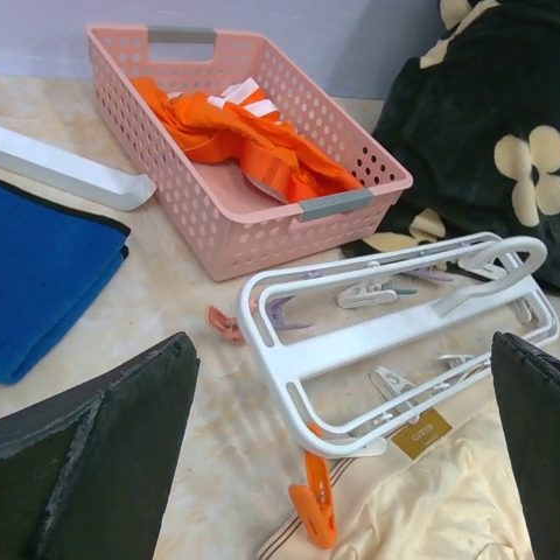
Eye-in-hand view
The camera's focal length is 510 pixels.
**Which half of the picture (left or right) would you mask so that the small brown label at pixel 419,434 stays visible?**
left

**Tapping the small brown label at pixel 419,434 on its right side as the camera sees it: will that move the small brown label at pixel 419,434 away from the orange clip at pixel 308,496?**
no

